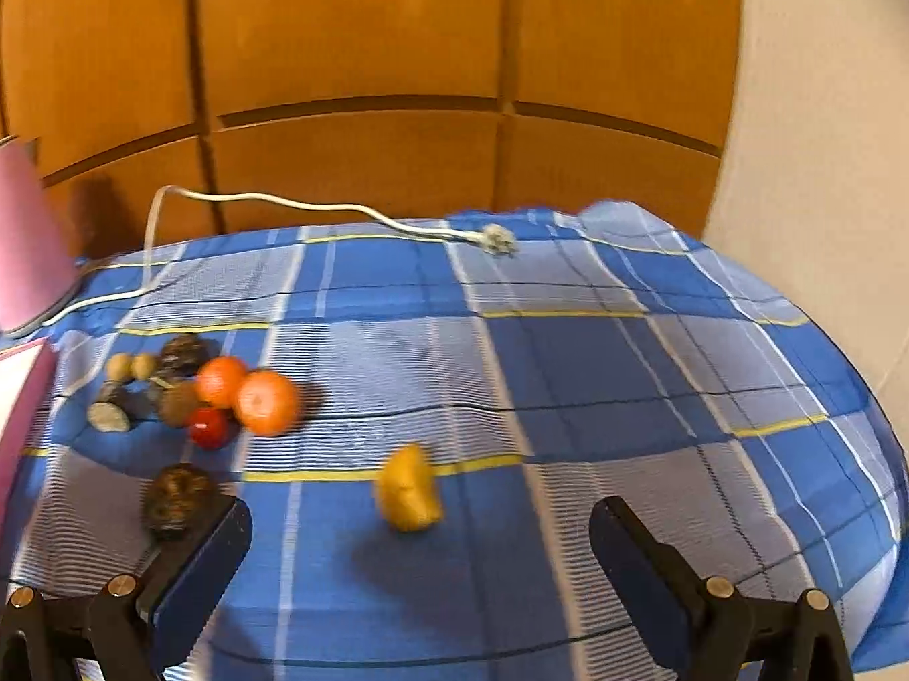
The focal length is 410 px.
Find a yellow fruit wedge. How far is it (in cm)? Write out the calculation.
Pixel: (403, 487)
Edge pixels: (375, 498), (434, 482)
Size in the image = √((434 - 375)² + (498 - 482)²) = 61 px
Real size ≈ 3.2 cm
Depth = focal length × real size / size in the image = 410 × 3.2 / 61 = 21.5 cm
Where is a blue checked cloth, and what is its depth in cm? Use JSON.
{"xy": [616, 357], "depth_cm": 31.4}
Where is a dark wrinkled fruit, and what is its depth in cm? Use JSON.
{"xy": [177, 493], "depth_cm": 18.6}
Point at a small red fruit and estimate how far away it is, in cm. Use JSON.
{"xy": [211, 429], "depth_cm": 23.3}
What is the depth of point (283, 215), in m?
0.500
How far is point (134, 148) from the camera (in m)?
0.401
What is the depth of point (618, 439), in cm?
25.0
